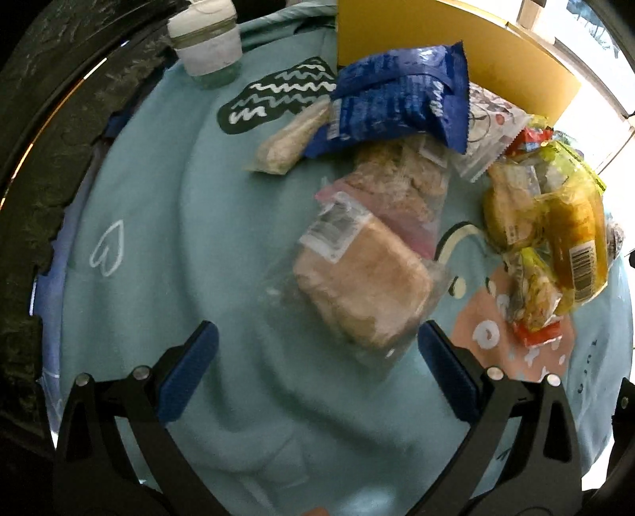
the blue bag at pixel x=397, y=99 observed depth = 111 millimeters
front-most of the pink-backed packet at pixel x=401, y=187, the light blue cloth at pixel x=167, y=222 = the pink-backed packet
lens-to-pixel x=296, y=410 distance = 113 millimeters
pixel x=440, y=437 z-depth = 103 millimeters
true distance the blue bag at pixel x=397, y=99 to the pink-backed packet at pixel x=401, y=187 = 52 millimeters
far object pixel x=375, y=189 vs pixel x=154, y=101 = pixel x=154, y=101
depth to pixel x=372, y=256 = 108 millimeters
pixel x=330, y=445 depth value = 105 millimeters
